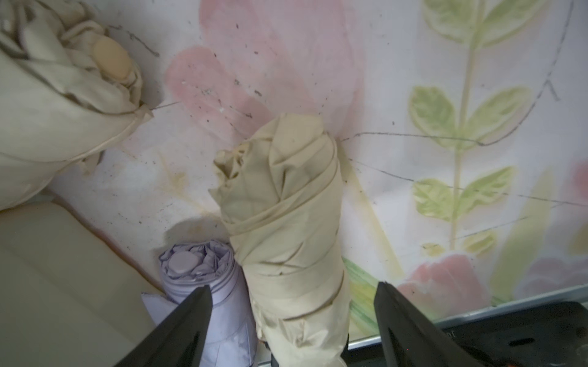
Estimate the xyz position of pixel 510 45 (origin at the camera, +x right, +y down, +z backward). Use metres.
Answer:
(0.104, -0.059, -0.097)

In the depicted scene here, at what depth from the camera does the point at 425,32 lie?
9.8 centimetres

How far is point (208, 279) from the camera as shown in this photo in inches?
4.98

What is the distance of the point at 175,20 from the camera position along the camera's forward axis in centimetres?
10.8

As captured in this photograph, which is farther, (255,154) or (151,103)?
(151,103)

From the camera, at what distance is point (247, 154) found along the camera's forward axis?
0.255 feet

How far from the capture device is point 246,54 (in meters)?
0.110

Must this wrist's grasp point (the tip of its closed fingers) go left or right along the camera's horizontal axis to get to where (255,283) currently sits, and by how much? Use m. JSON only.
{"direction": "left", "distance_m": 0.018}

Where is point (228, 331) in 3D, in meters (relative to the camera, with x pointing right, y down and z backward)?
(-0.042, 0.093, -0.136)

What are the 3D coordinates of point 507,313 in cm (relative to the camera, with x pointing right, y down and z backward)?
(17.9, 10.3, -17.0)

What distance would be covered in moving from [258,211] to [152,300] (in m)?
0.129

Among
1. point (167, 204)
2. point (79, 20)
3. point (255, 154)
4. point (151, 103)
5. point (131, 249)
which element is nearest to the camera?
point (255, 154)

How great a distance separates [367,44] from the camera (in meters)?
0.103

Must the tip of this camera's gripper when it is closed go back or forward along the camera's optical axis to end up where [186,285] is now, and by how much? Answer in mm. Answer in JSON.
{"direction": "forward", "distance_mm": 33}

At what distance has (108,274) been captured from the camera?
15.8 cm

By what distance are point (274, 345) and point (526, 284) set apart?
180 mm

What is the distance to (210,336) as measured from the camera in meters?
0.134

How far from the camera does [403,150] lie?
120 mm

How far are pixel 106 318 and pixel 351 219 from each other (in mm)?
185

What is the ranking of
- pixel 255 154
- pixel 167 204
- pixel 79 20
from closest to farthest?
pixel 255 154
pixel 79 20
pixel 167 204

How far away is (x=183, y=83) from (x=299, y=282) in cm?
12.0

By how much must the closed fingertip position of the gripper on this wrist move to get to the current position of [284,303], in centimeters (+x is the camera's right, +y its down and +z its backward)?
(-0.4, 0.5, -0.4)

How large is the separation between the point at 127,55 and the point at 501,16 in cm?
18.2

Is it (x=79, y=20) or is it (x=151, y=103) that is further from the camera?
(x=151, y=103)

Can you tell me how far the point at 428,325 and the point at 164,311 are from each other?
0.164m

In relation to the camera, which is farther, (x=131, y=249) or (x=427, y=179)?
(x=131, y=249)

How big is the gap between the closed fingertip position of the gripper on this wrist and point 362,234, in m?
0.071
